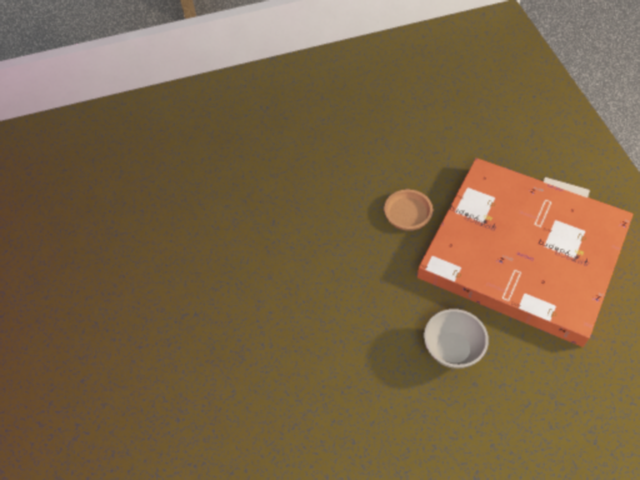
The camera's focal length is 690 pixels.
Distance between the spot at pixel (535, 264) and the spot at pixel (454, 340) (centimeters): 16.5
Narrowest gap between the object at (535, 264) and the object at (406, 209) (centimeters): 2.2
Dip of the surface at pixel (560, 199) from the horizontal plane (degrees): 0
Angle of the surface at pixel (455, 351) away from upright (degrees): 90
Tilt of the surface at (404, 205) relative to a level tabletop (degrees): 1
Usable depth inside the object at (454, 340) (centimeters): 3.2
